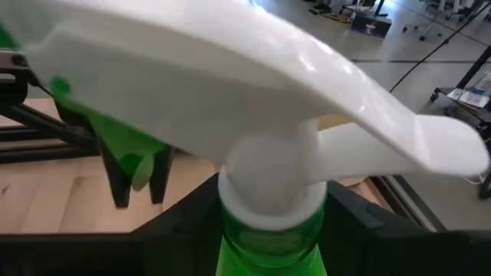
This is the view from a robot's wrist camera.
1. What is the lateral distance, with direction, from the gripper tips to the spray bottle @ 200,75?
20 mm left, approximately.
